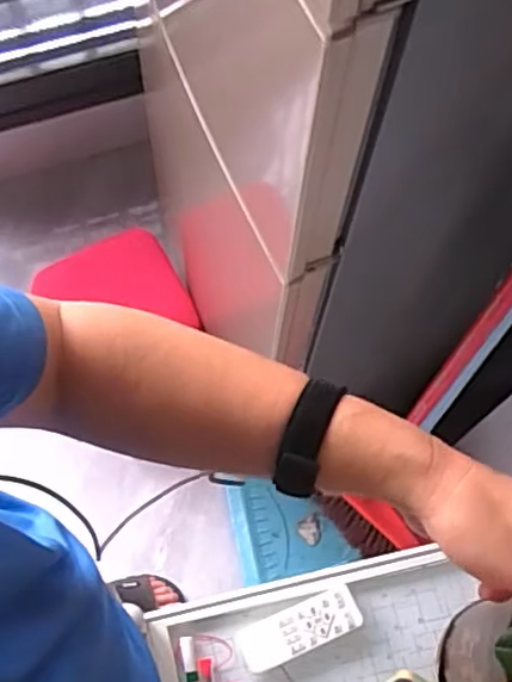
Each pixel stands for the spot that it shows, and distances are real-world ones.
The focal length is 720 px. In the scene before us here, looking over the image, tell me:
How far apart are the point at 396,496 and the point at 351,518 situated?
989 millimetres

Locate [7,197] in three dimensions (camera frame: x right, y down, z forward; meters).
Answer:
(-0.591, -0.329, 1.783)

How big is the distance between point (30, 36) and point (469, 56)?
1.153 meters

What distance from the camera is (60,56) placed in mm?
1529

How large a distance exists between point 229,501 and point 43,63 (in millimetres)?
936

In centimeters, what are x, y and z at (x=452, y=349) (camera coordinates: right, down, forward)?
(21.7, 1.5, 82.5)

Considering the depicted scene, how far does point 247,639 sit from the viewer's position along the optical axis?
2.166 feet

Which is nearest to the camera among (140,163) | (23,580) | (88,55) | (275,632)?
(23,580)

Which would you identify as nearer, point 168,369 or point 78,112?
point 168,369

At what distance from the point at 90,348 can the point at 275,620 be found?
0.389 metres

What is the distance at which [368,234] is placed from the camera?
30.40 inches

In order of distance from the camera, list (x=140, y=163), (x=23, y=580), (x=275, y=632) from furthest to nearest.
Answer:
(x=140, y=163) > (x=275, y=632) > (x=23, y=580)

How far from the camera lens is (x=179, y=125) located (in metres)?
1.696

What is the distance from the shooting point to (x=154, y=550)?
1.362m

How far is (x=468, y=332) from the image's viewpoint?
80.8 cm

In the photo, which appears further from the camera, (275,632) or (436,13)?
(275,632)

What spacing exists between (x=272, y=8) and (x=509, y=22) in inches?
41.92

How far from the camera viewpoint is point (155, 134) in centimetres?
171.5

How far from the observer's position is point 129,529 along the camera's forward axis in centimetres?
136.7

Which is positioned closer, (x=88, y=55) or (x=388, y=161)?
(x=388, y=161)

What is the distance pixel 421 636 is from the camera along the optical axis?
67.9 centimetres

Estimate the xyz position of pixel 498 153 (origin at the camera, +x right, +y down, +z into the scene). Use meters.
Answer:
(0.216, -0.162, 0.702)

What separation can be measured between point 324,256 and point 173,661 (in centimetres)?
42.5
